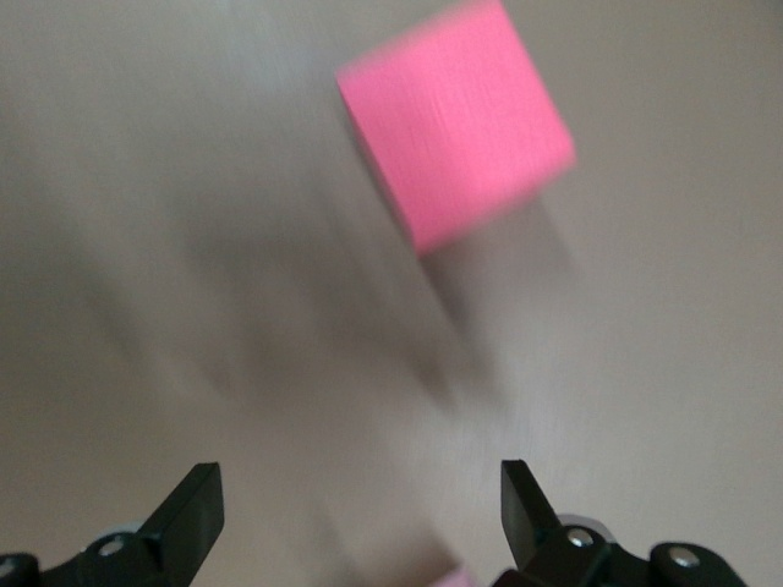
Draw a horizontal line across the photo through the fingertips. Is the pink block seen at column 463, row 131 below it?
No.

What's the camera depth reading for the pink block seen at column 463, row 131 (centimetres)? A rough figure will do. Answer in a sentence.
The range from the camera to the pink block seen at column 463, row 131 is 15 cm.

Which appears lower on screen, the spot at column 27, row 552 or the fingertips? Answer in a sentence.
In the shot, the spot at column 27, row 552 appears lower than the fingertips.

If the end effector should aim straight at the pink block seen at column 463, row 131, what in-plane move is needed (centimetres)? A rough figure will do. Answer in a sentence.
In the wrist camera view, aligning the jaws with the pink block seen at column 463, row 131 takes a move of 3 cm right and 11 cm up.

